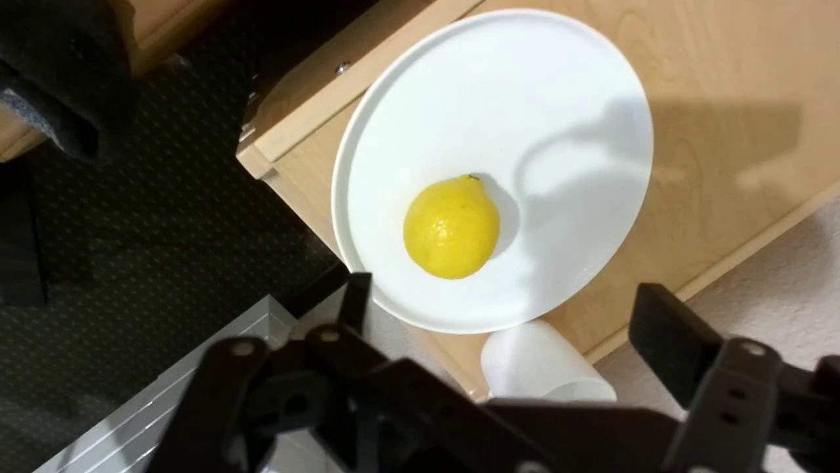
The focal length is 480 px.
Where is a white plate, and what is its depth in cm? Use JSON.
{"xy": [508, 102], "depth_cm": 35.2}
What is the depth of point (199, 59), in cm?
96.1
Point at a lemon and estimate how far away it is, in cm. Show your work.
Pixel: (450, 227)
Endpoints: (429, 185), (473, 273)
Size in the image = sqrt((473 - 429)**2 + (273 - 185)**2) = 98 px
True size ~ 7.0 cm
Depth = focal length * true size / size in the image = 480 * 7.0 / 98 = 34.3 cm
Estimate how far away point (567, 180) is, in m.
0.394
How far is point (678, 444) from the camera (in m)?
0.076
